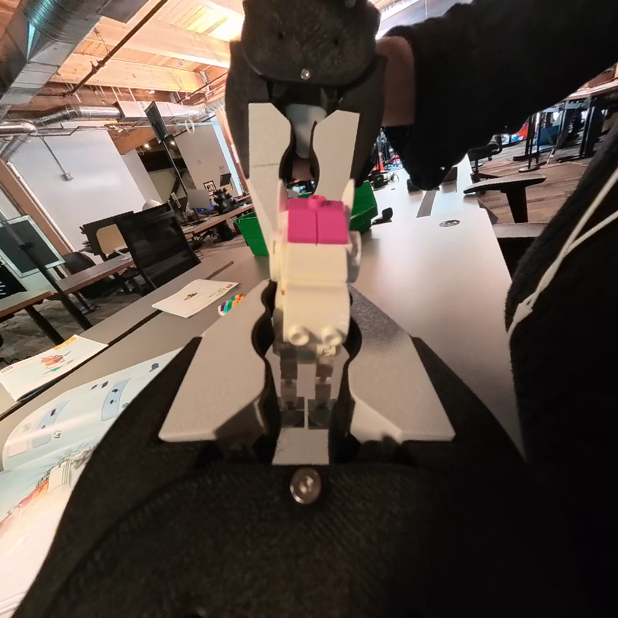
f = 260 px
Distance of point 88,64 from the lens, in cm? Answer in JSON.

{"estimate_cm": 394.1}

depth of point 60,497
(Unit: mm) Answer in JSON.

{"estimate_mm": 200}

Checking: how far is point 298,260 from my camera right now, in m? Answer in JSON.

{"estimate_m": 0.070}

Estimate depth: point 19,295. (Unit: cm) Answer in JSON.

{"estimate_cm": 191.8}

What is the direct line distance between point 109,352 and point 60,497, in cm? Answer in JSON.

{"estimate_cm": 27.9}

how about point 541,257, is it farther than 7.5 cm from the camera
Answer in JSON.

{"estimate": true}

